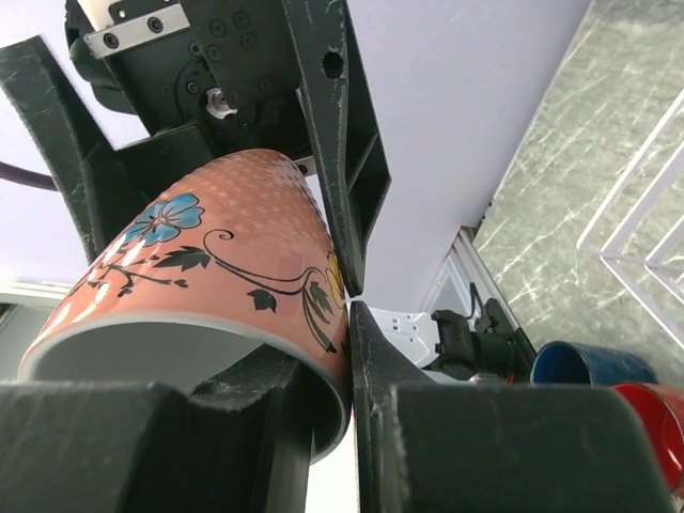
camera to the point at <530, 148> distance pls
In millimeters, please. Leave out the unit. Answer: 678
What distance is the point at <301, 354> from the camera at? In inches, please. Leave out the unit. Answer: 3.7
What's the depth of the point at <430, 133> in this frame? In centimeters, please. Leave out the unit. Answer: 73.1
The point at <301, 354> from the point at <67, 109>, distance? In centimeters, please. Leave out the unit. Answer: 14.2
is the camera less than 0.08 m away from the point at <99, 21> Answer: Nope
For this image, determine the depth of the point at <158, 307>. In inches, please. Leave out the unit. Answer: 3.3
